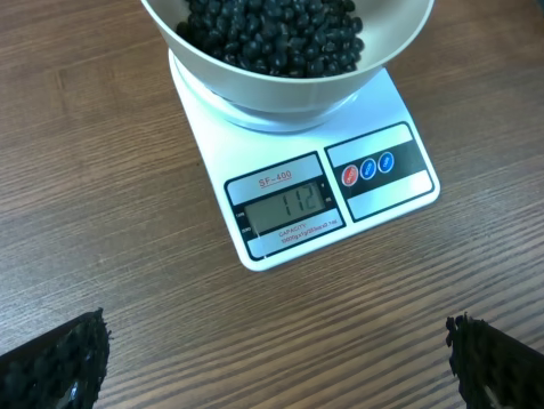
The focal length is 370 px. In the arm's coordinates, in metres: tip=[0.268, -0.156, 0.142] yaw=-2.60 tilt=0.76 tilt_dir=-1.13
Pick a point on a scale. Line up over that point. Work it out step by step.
Scale: pixel (379, 186)
Spot straight below the gripper: (264, 325)
Gap right in the image: about 0.077 m
Gap up in the image: about 0.093 m
Image right, in the arm's axes = (cos(yaw), sin(yaw)) = (cos(-2.60), sin(-2.60)) = (-0.857, -0.516)
Image up, in the arm's axes = (-sin(yaw), cos(yaw)) = (0.516, -0.857)
Move = gap right * image right + gap up * image up = 0.077 * (-0.857, -0.516) + 0.093 * (0.516, -0.857) = (-0.018, -0.119) m
Target = tip + move = (0.268, -0.156) + (-0.018, -0.119) = (0.250, -0.275) m
Distance to move = sqrt((-0.018)^2 + (-0.119)^2) = 0.120 m
Lined up already (within 0.02 m)? 0.120 >= 0.02, so no
